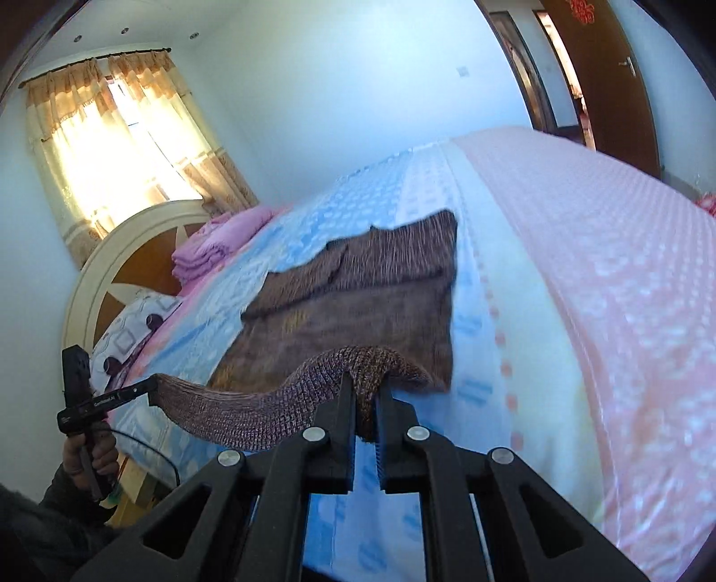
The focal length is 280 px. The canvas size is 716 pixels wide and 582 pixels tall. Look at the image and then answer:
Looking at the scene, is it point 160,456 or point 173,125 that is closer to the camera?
point 160,456

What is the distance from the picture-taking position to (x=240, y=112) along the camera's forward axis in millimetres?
1929

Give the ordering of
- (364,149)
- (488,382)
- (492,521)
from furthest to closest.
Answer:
(364,149) → (488,382) → (492,521)

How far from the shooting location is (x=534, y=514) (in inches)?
1.70

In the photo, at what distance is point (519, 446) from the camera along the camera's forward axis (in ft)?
0.52

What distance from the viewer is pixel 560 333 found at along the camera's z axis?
19.9 cm

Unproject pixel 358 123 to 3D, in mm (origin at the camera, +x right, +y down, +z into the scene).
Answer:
(-16, -1553, 1933)

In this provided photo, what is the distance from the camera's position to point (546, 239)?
0.29 metres

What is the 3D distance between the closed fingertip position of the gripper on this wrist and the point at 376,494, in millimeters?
122

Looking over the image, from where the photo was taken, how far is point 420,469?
0.06 meters

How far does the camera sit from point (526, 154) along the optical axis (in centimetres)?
57.9

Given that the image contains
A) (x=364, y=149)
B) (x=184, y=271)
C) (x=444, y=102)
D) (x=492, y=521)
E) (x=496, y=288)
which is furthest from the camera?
(x=364, y=149)

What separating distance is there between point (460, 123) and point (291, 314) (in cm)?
221.0

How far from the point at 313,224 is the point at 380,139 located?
164.0 centimetres

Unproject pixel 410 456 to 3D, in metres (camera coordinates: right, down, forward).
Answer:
(0.014, 0.042, 0.069)

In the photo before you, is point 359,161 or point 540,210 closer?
point 540,210

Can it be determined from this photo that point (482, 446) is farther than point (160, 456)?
No

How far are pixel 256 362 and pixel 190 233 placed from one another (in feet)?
4.91

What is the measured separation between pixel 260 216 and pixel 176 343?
1.05 metres

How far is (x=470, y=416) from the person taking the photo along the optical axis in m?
0.20

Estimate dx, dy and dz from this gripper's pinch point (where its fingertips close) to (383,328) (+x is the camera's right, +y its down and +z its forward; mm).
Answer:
(25, -14, 187)

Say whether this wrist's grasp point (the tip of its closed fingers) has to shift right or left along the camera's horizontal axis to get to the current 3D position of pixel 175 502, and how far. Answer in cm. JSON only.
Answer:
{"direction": "left", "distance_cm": 4.6}

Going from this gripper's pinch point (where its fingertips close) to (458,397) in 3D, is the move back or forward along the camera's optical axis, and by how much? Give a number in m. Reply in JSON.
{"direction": "forward", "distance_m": 0.084}

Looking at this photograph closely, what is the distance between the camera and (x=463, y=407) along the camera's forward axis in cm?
20.5

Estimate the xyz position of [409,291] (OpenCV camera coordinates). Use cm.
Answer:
(6.2, -2.1, 34.6)

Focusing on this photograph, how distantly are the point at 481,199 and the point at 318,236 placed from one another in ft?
1.46

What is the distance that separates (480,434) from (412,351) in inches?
4.32
